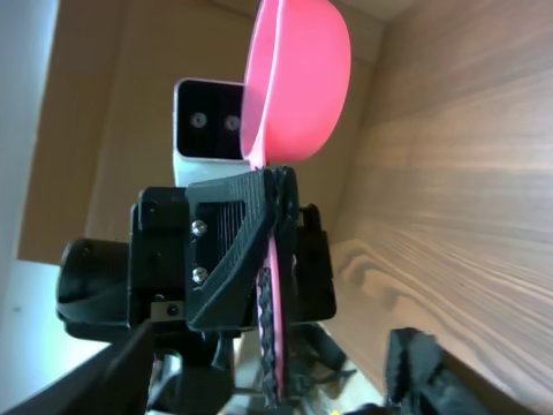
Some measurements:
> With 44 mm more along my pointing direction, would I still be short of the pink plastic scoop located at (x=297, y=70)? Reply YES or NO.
YES
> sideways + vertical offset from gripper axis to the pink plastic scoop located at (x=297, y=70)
right 7 mm, then up 60 mm
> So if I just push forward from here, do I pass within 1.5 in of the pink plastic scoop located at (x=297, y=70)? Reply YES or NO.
NO
